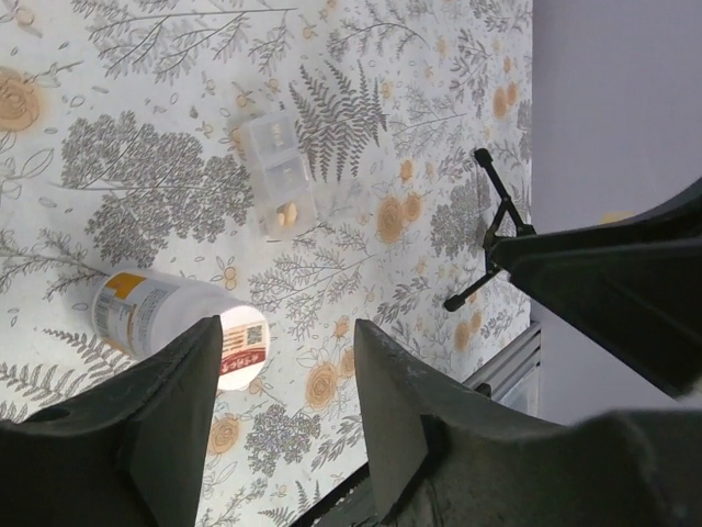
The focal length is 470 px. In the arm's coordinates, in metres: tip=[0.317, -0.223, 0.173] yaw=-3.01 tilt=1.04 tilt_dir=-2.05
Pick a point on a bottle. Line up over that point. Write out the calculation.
Bottle: at (155, 313)
Going straight down, the gripper lands at: (121, 290)
Error right in the picture ≈ 0.002 m
Error up in the picture ≈ -0.007 m
Picture right, in the arm's axes = (cos(yaw), sin(yaw)) = (cos(-3.01), sin(-3.01)) = (-0.991, -0.131)
Picture up, in the arm's axes = (-sin(yaw), cos(yaw)) = (0.131, -0.991)
Move = error right · picture right + error up · picture up = 0.002 · (-0.991, -0.131) + (-0.007) · (0.131, -0.991) = (-0.003, 0.007) m
New position = tip + move = (0.317, -0.223) + (-0.003, 0.007) = (0.314, -0.216) m
Distance to move = √((-0.003)² + 0.007²) = 0.008 m
Lined up to begin with (within 0.02 m)? 0.008 < 0.02, so yes
